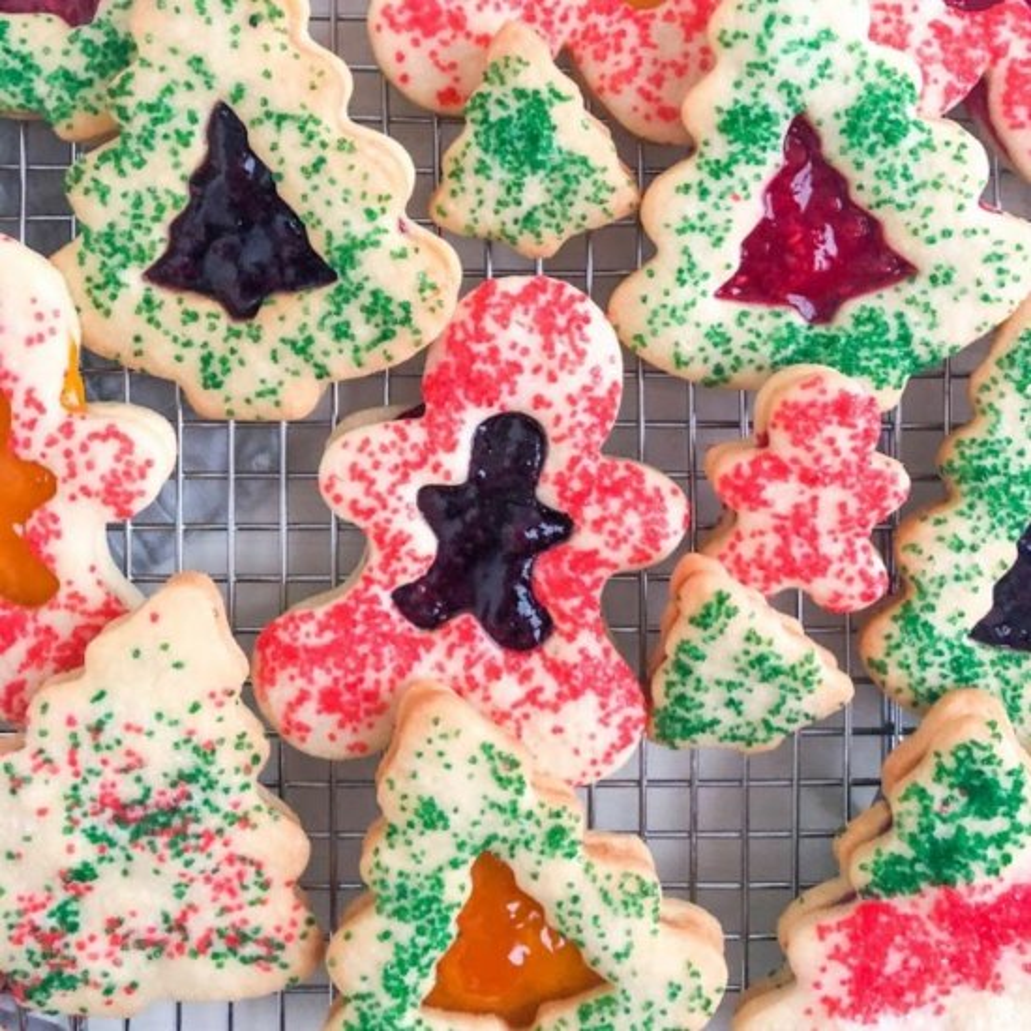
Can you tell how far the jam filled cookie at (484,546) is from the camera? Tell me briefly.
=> 39.1 centimeters, roughly.
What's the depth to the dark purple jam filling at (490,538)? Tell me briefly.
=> 39.1 centimeters, roughly.
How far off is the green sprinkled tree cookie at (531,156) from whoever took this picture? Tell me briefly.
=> 38.4 centimeters from the camera.
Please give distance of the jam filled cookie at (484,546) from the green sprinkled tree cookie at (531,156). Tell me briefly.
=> Roughly 6.4 centimeters.
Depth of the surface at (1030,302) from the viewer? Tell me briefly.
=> 39.6 centimeters, roughly.
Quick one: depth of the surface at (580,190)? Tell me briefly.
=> Roughly 38.8 centimeters.
